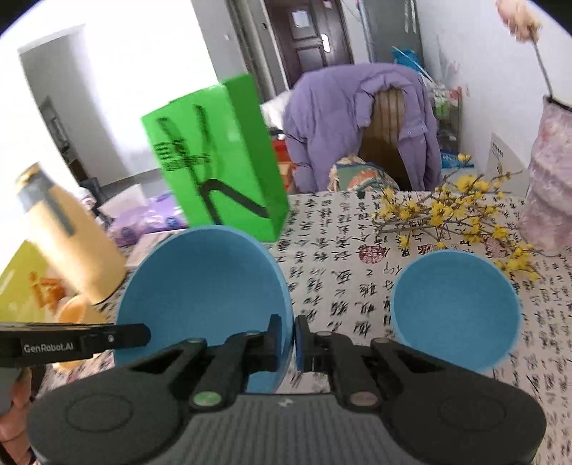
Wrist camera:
is the spot at pixel (222, 378) further away than 3 cm from cam
[A] Yes
[B] No
Answer:
[A] Yes
Work out how far the spot at pixel (458, 454) is from the camera's viewpoint.
[A] 3.2 cm
[B] 1.5 cm
Answer:
[A] 3.2 cm
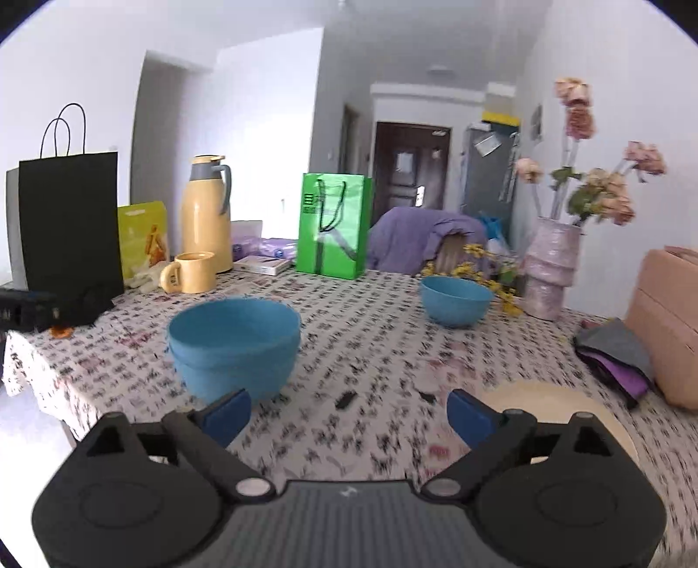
is the spot at pixel (445, 441) further away than 10 cm from cam
[A] No
[B] Yes
Answer:
[B] Yes
Work out how far the spot at pixel (527, 443) is from the camera's viewpoint.
[A] 3.9 cm
[B] 7.3 cm
[C] 1.1 cm
[D] 2.1 cm
Answer:
[B] 7.3 cm
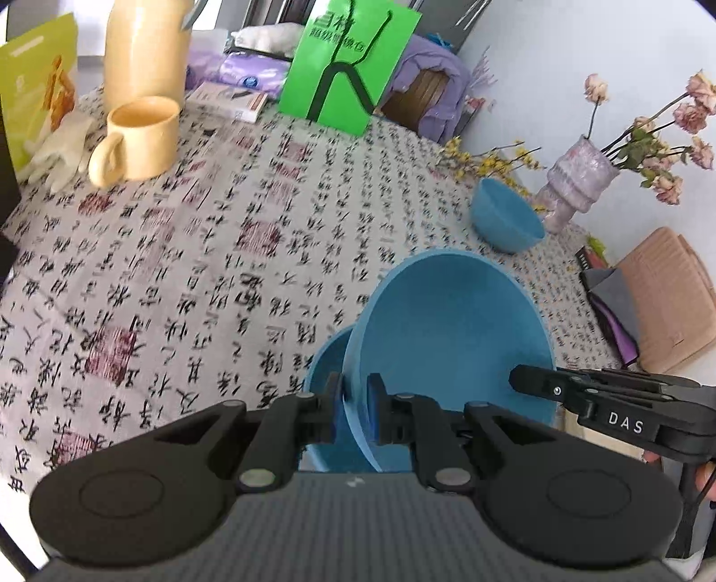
is the spot at pixel (132, 223) further away than 20 cm from cam
[A] No
[B] Yes
Answer:
[B] Yes
Work out how far the spot at pixel (271, 124) is from the camera's viewpoint.
[A] 22.5 cm
[B] 10.4 cm
[C] 105.4 cm
[D] 48.7 cm
Answer:
[D] 48.7 cm
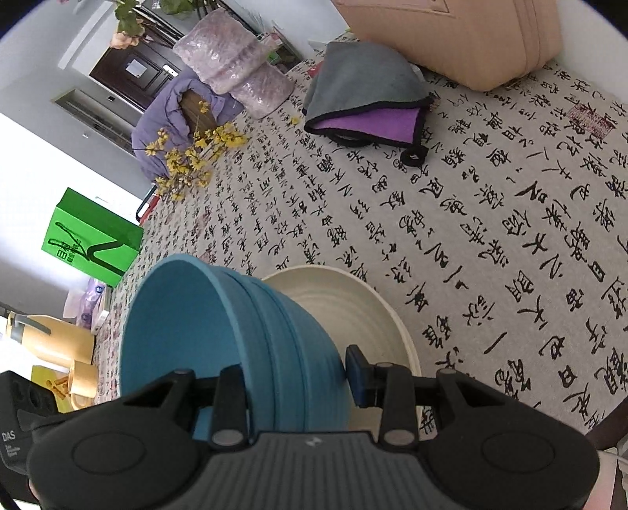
is the spot at pixel (85, 435) further away than 9 cm from cam
[A] No
[B] Yes
Answer:
[A] No
Work out how far the spot at pixel (307, 95) is from the camera's viewpoint.
[A] 74.8 cm
[B] 51.6 cm
[C] 35.6 cm
Answer:
[C] 35.6 cm
